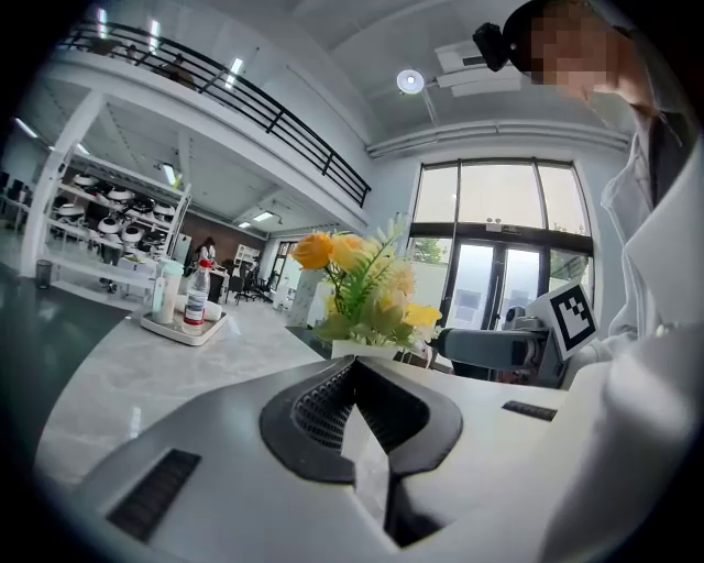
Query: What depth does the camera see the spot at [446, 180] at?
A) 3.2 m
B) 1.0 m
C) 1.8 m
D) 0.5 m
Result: A
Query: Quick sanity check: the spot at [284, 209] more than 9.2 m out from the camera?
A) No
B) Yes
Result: A
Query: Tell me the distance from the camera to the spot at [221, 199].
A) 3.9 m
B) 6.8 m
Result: A
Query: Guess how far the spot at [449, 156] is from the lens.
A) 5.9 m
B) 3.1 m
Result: B
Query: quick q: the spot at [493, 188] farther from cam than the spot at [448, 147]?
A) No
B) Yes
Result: A
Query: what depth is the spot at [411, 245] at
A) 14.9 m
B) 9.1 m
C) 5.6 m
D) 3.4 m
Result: D
